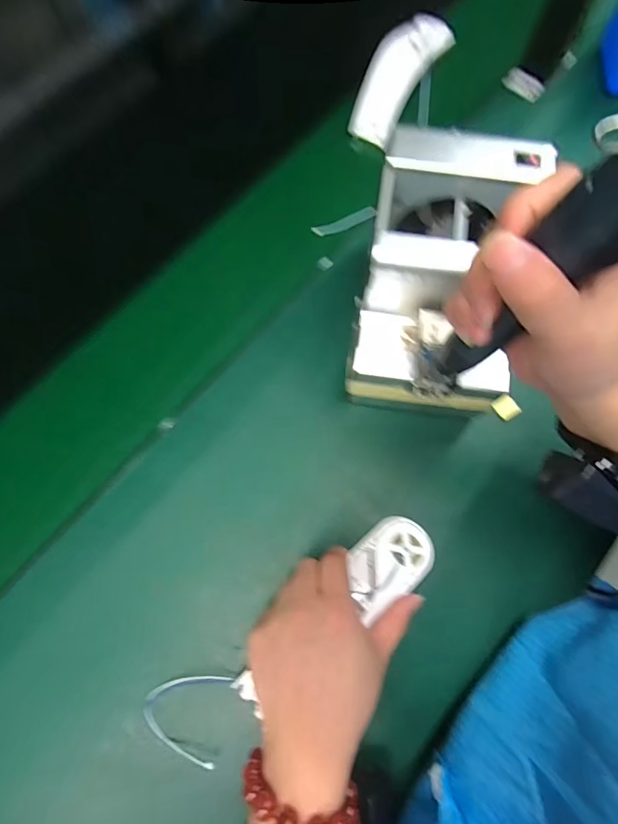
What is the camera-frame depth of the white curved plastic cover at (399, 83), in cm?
49.8
